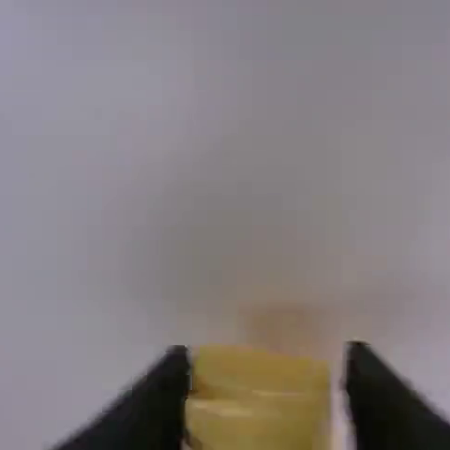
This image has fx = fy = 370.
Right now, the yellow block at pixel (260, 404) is 0.4 inches from the gripper tips.
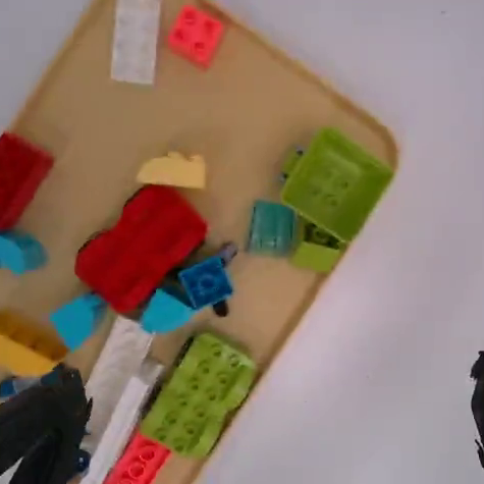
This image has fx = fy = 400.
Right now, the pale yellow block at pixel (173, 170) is 8.8 inches from the gripper tips.
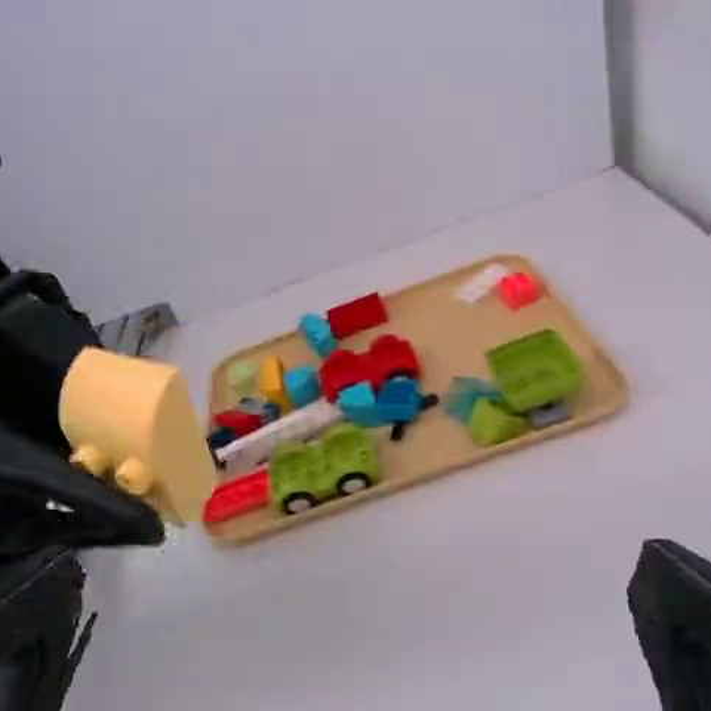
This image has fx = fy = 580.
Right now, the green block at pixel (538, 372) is 16.0 inches from the gripper tips.
